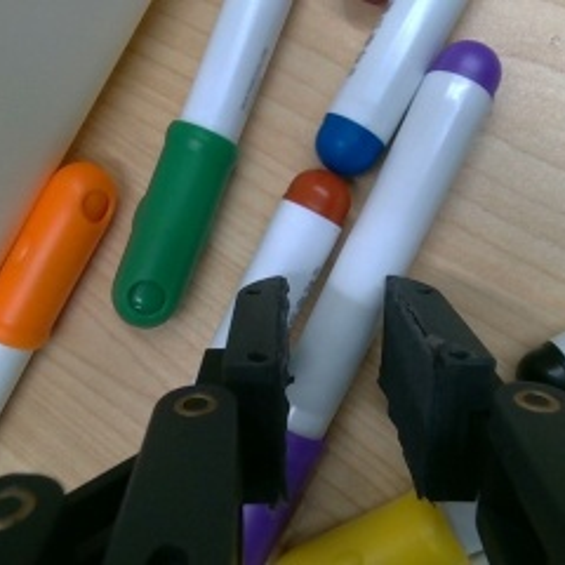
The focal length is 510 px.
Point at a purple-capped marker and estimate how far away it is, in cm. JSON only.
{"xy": [453, 100], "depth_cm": 10.5}
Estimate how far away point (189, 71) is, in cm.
12.9
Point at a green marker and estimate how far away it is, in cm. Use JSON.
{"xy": [175, 213], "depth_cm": 11.4}
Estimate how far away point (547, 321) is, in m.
0.112
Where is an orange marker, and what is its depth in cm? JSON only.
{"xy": [69, 220], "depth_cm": 11.9}
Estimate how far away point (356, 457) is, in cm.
12.0
